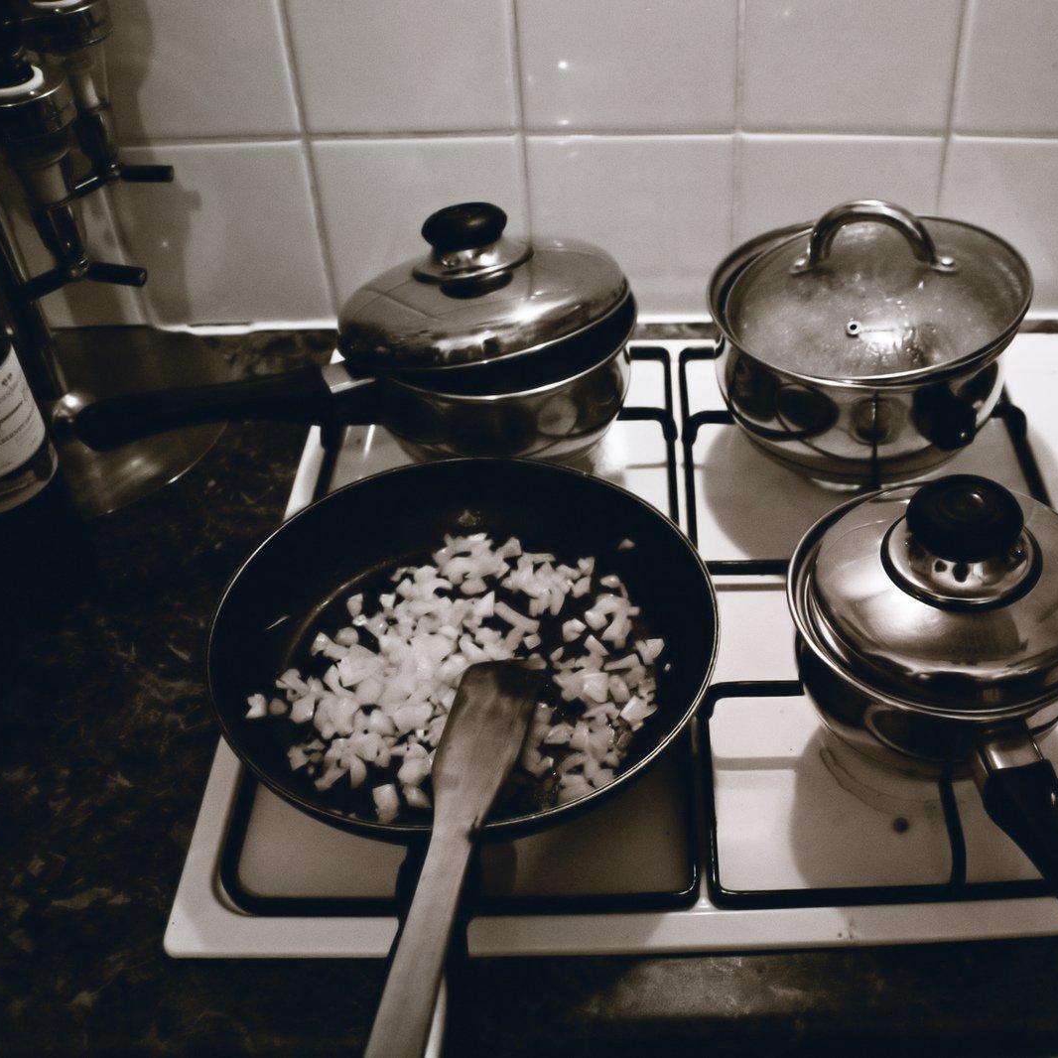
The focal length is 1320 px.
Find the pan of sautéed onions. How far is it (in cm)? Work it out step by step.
Position in the image: (443, 611)
Edges: (209, 673), (715, 601)
Apparent size = sqrt((715 - 209)**2 + (673 - 601)**2) = 511 px
Actual size ~ 27.8 cm
Depth = focal length * actual size / apparent size = 1320 * 27.8 / 511 = 71.8 cm
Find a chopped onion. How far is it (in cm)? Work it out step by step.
Position in the image: (432, 663)
Edges: (247, 718), (660, 641)
Apparent size = sqrt((660 - 247)**2 + (718 - 641)**2) = 420 px
Actual size ~ 22.1 cm
Depth = focal length * actual size / apparent size = 1320 * 22.1 / 420 = 69.5 cm
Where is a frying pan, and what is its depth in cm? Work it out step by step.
Position in the image: (408, 535)
Edges: (208, 654), (703, 564)
Apparent size = sqrt((703 - 208)**2 + (654 - 564)**2) = 503 px
Actual size ~ 28.8 cm
Depth = focal length * actual size / apparent size = 1320 * 28.8 / 503 = 75.6 cm
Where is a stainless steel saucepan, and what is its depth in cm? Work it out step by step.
Position in the image: (865, 338)
Edges: (719, 382), (1030, 291)
Apparent size = sqrt((1030 - 719)**2 + (382 - 291)**2) = 324 px
Actual size ~ 18.6 cm
Depth = focal length * actual size / apparent size = 1320 * 18.6 / 324 = 75.8 cm
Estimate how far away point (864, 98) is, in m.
0.853
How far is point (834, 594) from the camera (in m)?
0.615
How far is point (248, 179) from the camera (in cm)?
87.3
